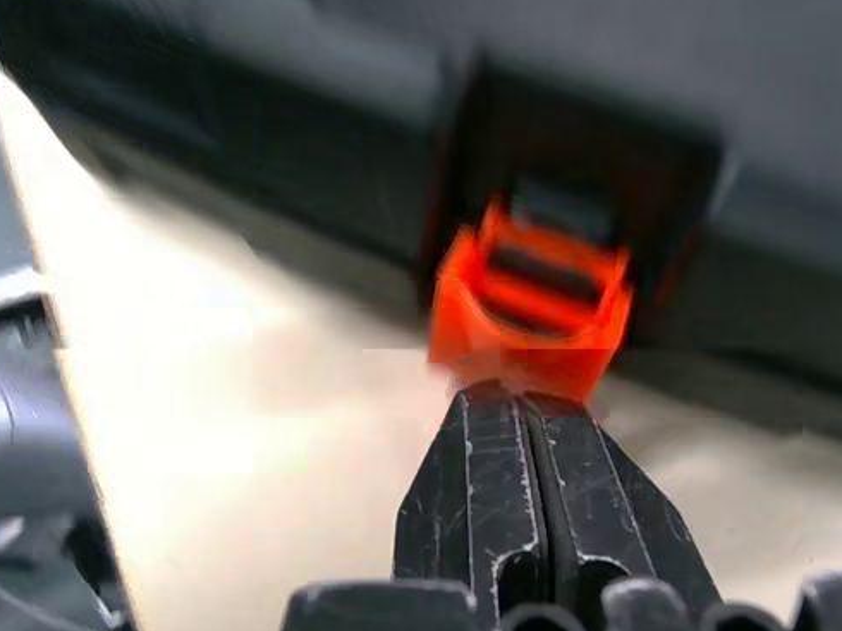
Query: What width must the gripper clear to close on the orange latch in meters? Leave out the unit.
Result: 0.027
